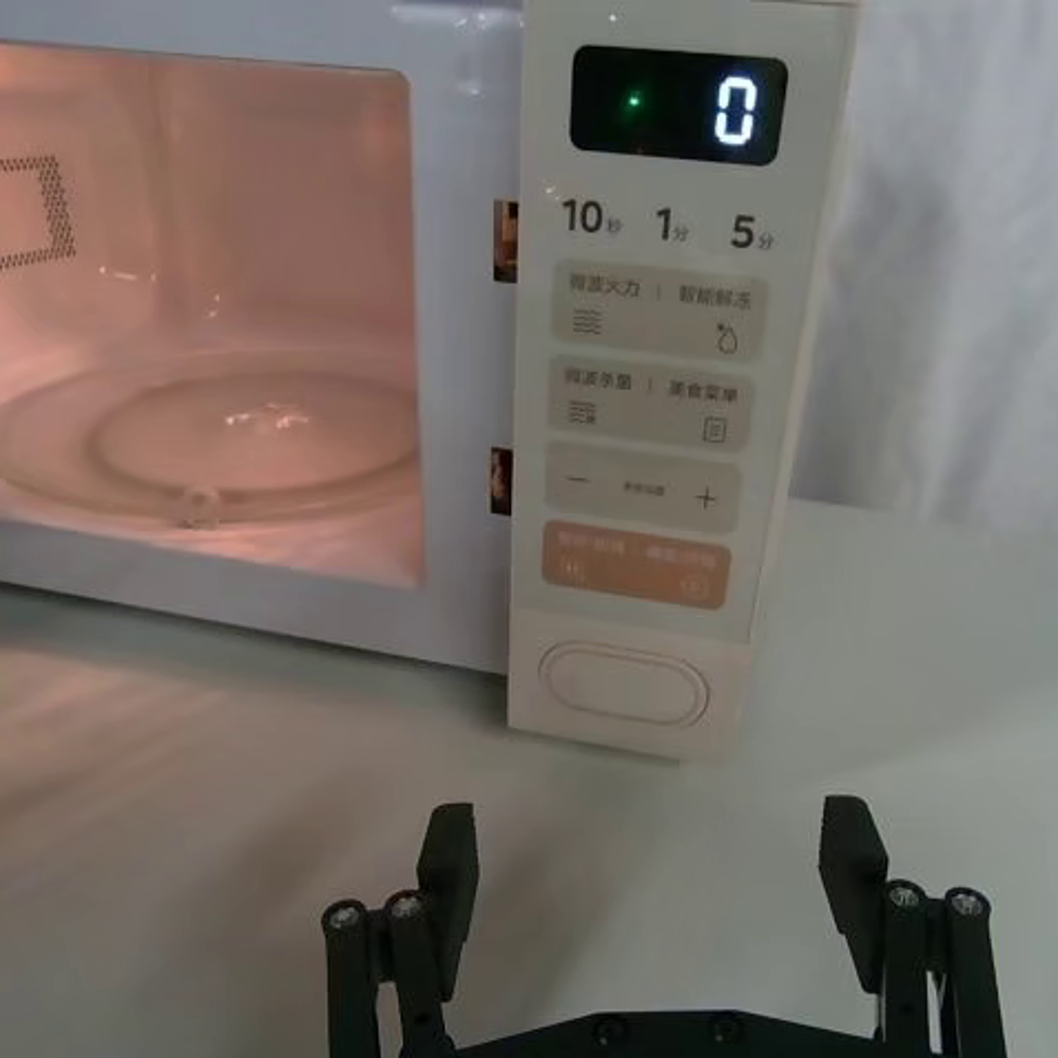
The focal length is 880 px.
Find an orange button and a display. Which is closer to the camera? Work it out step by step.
Orange button: pixel (636, 567), depth ≈ 27.3 cm
Display: pixel (678, 105), depth ≈ 21.3 cm
Comparison: 21.3 < 27.3
Closer to the camera: display
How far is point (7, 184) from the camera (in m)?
0.466
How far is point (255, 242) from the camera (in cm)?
57.0
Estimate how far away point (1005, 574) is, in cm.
47.3
